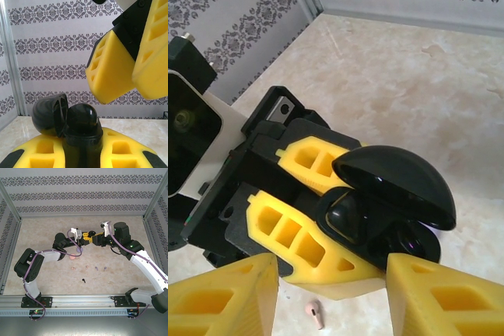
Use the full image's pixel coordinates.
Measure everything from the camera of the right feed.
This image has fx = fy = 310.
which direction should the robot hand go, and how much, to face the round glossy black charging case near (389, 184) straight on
1.9 centimeters right and 2.0 centimeters up should do it.
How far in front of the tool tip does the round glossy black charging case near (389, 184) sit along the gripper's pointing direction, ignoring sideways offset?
About 1.7 centimeters.
